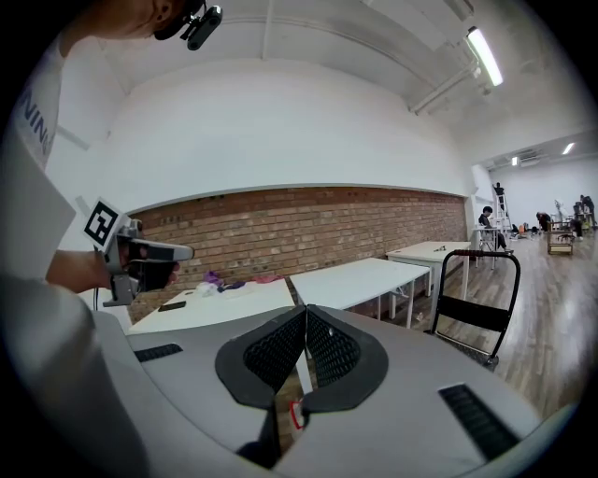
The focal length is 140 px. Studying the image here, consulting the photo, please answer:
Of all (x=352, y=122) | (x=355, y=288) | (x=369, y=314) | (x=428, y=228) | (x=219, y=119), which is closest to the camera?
(x=355, y=288)

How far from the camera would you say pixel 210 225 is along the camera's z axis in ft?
3.062

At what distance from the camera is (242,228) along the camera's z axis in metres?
0.998

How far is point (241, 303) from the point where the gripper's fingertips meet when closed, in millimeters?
684

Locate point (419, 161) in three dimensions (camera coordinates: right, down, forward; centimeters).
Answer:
(142.3, -96.1, 136.8)

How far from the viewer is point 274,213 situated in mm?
1062

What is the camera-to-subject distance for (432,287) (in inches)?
59.67

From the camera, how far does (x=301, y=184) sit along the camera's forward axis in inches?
39.47

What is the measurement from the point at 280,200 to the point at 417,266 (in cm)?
110.6

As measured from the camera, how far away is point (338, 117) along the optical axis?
1.072 m

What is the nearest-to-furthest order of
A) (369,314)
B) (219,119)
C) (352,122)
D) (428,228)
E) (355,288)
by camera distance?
(355,288) < (219,119) < (352,122) < (369,314) < (428,228)

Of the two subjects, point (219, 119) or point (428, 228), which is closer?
point (219, 119)

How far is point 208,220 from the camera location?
929 mm

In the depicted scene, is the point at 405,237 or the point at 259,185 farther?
the point at 405,237

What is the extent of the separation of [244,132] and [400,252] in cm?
173.5

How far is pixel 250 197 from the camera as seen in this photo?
101.6 cm

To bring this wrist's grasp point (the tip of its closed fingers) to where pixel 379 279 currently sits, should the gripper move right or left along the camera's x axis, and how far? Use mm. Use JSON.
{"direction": "right", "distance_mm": 431}

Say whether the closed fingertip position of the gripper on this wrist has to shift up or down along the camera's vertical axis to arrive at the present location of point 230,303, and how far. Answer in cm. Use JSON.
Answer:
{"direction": "down", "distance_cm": 29.1}

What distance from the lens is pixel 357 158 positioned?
3.643 ft

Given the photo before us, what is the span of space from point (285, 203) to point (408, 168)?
1.445 meters

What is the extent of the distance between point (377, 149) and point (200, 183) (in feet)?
5.114

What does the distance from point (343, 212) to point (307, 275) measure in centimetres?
63.3

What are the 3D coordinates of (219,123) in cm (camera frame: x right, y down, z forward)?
(-67.6, -88.5, 80.6)

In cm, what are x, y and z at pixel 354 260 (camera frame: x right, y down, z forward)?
(44.0, 21.3, 124.1)

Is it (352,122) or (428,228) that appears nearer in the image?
(352,122)

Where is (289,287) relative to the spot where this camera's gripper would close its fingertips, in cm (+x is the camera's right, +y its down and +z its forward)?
(-13.1, 34.2, 97.6)

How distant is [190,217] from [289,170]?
0.833m
